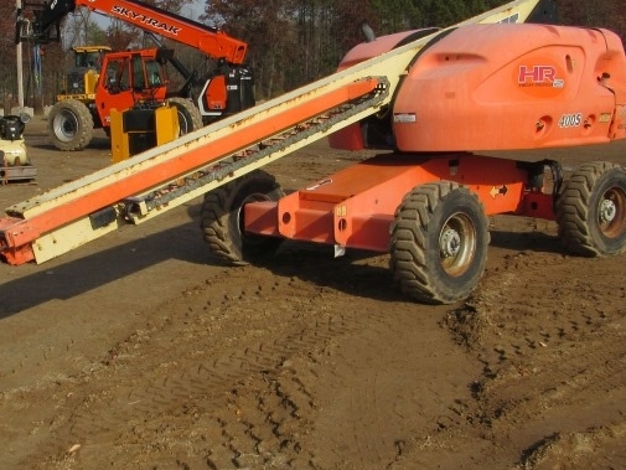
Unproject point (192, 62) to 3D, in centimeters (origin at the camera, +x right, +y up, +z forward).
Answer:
(-475, 681, 3745)

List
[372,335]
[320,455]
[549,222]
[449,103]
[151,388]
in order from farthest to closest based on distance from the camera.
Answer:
1. [549,222]
2. [449,103]
3. [372,335]
4. [151,388]
5. [320,455]

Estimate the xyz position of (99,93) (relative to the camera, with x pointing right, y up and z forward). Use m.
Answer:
(-5.03, 3.35, 22.19)

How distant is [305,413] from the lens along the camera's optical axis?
18.4 ft

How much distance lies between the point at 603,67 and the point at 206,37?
1334 centimetres

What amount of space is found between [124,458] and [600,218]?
6530 millimetres

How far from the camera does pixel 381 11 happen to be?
2061 inches

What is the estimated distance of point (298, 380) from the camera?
6.16 meters

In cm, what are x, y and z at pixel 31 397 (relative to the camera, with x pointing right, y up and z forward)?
(-177, -103, 587)

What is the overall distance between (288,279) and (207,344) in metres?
2.13

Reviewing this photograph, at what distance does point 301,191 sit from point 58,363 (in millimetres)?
3101

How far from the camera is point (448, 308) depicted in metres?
7.98

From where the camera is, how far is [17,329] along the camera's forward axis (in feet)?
24.1

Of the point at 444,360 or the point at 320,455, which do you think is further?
the point at 444,360

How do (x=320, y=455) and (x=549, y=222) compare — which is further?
(x=549, y=222)

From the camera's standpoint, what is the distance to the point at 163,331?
733 centimetres

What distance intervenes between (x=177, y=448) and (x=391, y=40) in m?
5.92

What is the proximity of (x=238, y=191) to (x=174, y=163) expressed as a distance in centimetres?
268

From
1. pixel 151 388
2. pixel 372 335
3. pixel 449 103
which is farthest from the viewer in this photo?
pixel 449 103

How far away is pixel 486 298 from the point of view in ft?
26.8

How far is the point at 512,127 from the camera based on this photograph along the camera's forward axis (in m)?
8.80

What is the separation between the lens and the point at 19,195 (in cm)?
1432

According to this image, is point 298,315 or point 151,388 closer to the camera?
point 151,388
